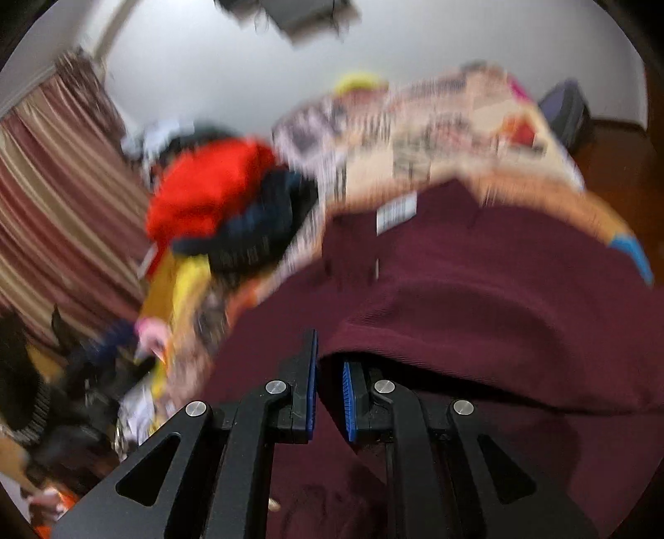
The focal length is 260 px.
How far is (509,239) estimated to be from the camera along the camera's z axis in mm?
177

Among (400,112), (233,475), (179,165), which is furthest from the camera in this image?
(400,112)

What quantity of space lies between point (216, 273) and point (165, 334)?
27.4 centimetres

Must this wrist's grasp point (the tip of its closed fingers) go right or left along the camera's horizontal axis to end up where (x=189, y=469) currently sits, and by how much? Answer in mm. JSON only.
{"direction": "left", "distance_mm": 35}

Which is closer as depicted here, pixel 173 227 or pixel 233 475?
pixel 233 475

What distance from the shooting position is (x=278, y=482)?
0.146 meters

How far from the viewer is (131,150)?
1.385m

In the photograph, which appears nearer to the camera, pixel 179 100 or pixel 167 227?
pixel 167 227

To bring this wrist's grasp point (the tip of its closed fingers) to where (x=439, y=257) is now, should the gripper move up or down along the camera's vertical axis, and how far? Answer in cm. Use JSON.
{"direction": "up", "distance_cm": 5.2}

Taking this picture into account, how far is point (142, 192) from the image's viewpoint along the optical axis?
142.0 cm

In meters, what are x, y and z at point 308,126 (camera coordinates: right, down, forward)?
(-0.045, -0.420, 0.632)

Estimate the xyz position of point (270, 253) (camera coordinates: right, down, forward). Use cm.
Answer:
(-10.0, -4.2, 46.7)

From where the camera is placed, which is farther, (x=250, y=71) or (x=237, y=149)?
(x=250, y=71)

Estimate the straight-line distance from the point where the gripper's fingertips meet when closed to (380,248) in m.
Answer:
0.175

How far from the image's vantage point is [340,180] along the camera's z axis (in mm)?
408

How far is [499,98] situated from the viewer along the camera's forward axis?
0.401 meters

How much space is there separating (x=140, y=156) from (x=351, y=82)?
64.28 inches

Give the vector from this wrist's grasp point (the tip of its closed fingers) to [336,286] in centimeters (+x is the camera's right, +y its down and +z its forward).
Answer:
(1.3, -2.5, 16.5)

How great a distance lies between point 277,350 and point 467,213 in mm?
241

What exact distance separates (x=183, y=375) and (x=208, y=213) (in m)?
0.354

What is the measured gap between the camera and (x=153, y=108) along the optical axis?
1.332 m

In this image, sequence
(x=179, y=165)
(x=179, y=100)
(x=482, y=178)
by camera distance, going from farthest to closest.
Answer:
(x=179, y=100) → (x=179, y=165) → (x=482, y=178)

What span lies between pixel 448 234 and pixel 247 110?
1.651m

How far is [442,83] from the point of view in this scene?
484mm

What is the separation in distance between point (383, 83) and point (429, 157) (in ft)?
3.844

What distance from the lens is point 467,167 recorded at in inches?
10.56

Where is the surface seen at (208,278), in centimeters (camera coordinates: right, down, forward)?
(-27.6, 0.7, 57.2)
